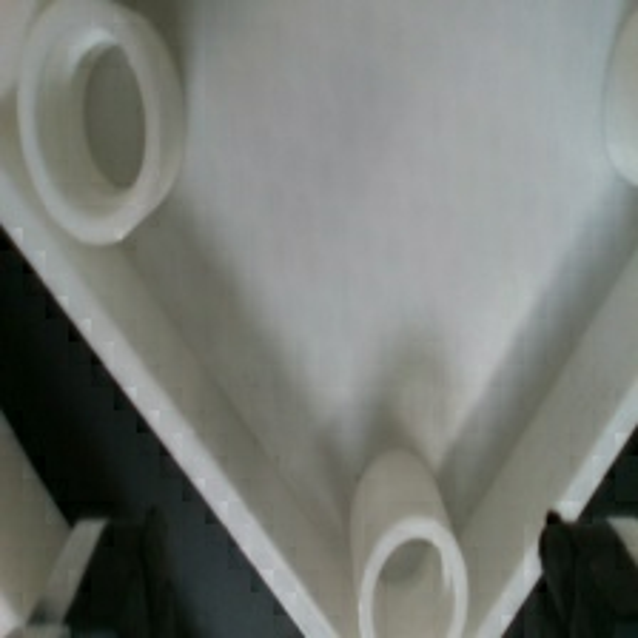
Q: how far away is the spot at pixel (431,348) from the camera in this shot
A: 15.0 centimetres
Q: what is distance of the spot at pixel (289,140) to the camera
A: 13.6 centimetres
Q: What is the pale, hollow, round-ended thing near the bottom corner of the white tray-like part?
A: It is a white hollow cylinder, like a short tube or post.
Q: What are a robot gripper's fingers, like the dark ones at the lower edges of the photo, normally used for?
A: They are normally used for grasping and holding objects.
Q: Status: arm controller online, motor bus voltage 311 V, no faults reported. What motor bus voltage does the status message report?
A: 311 V
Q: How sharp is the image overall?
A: The image is rather soft and blurry, with visible compression artefacts.
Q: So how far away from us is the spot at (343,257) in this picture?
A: 14.3 centimetres
